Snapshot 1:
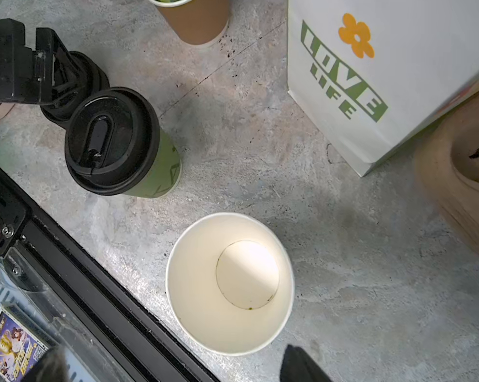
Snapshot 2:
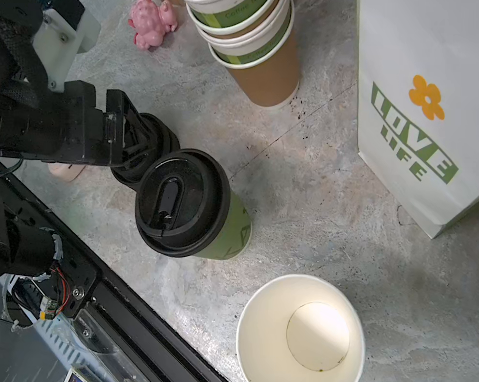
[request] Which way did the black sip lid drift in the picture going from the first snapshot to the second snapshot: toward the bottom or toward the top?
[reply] toward the bottom
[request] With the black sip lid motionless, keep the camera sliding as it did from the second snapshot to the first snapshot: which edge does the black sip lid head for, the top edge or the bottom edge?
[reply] the top edge
